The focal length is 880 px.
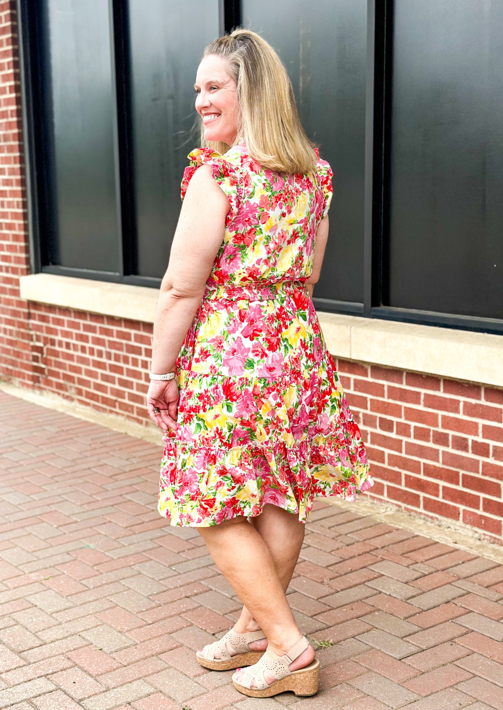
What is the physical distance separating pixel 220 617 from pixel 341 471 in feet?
2.81

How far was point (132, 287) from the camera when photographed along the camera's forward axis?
6.13m

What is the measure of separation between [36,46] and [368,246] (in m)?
3.84

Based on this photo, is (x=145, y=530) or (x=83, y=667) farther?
(x=145, y=530)

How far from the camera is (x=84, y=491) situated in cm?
486

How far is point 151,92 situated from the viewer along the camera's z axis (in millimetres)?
5891

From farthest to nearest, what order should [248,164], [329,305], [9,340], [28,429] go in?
[9,340], [28,429], [329,305], [248,164]

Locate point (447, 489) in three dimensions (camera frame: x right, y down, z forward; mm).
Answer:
(921, 632, 4121)

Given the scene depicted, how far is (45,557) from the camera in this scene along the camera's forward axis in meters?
4.02

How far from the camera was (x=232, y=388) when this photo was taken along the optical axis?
8.84 ft

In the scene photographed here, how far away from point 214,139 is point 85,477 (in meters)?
2.84

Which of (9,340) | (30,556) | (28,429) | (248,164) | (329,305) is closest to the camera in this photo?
(248,164)

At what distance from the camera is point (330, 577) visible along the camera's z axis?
12.2 ft

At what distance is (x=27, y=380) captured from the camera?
730cm

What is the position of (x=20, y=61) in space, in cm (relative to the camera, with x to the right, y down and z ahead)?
(-179, -228, 683)

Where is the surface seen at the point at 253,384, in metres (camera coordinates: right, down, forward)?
(0.01, 0.09, 2.70)

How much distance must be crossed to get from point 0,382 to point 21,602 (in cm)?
429

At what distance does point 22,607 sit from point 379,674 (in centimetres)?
147

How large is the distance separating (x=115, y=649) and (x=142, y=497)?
5.30ft

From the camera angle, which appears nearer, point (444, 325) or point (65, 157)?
point (444, 325)

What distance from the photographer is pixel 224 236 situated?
8.66 feet

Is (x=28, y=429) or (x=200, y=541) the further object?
(x=28, y=429)

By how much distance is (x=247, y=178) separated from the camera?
262 centimetres
